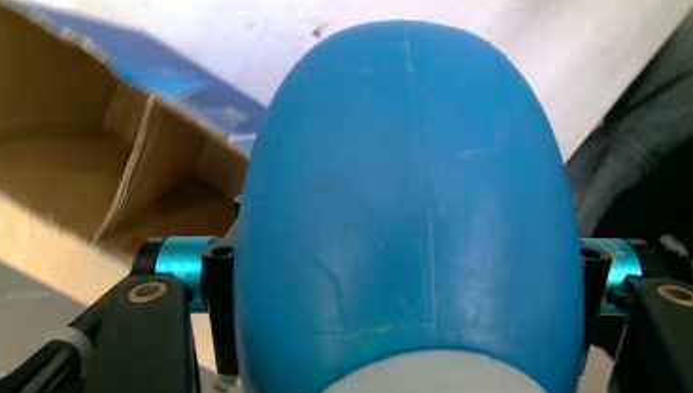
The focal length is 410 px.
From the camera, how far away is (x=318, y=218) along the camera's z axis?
0.226ft

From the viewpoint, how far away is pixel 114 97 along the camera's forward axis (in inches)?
14.68

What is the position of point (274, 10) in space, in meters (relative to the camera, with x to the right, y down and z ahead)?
(-0.062, -0.160, 0.358)

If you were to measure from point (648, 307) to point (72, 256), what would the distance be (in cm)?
50.5

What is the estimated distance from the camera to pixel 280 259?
0.07 meters

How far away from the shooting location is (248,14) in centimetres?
36.0

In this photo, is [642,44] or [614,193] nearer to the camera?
[642,44]

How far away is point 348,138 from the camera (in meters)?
0.07

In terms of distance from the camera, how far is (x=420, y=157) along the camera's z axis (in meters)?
0.07

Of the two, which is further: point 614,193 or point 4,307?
point 4,307

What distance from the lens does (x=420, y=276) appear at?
0.210 ft

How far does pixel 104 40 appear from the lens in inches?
9.70

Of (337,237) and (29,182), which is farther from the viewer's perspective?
(29,182)

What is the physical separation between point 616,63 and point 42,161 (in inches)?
18.17

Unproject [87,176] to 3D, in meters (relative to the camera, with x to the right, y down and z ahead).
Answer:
(-0.186, -0.014, 0.295)

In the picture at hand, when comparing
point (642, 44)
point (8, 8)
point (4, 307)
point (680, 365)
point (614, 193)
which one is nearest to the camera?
point (680, 365)

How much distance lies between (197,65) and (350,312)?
14.04 inches

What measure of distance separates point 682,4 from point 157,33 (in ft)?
1.48

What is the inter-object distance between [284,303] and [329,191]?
0.78 inches

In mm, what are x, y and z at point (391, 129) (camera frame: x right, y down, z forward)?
(8, -12, 72)

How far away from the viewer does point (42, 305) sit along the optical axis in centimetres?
116.3

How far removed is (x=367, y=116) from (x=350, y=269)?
2.8cm

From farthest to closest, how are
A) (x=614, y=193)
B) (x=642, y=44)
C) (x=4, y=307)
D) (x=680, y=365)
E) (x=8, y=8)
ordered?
(x=4, y=307) > (x=614, y=193) > (x=642, y=44) > (x=8, y=8) > (x=680, y=365)
